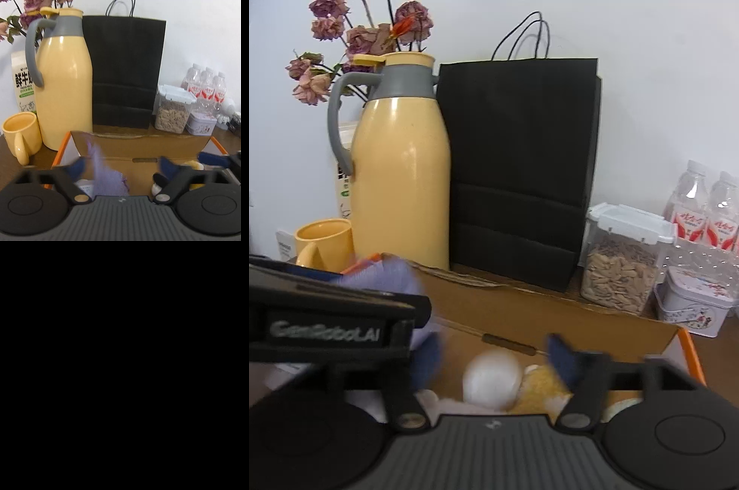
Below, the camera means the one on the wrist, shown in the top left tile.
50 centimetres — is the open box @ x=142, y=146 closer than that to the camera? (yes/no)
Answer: yes
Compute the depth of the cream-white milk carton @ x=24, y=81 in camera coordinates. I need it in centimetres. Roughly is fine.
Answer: I'd say 31 centimetres.
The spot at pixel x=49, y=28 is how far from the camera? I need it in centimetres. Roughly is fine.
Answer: The camera is 20 centimetres from the spot at pixel x=49, y=28.
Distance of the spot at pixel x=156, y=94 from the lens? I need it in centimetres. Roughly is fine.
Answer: It's roughly 41 centimetres from the lens.
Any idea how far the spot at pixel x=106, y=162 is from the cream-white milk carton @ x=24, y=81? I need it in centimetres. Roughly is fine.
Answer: They're about 31 centimetres apart.
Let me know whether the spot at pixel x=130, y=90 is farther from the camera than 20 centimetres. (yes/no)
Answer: yes
